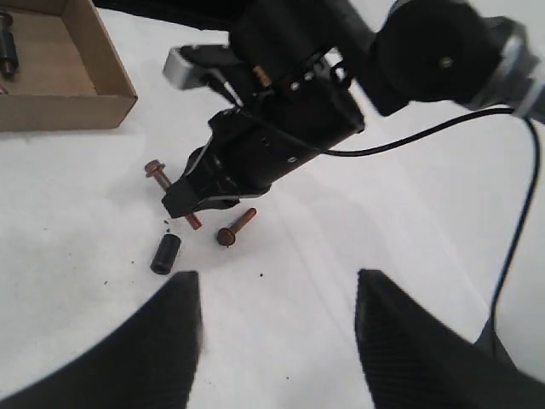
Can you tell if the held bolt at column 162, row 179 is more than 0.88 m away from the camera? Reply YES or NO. NO
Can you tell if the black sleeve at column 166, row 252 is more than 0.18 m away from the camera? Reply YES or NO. YES
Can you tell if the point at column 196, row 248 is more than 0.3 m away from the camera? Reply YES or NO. YES
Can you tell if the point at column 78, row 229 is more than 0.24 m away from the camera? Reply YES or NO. YES
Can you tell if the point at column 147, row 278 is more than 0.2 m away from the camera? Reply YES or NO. YES
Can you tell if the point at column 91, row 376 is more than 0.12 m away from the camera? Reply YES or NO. NO
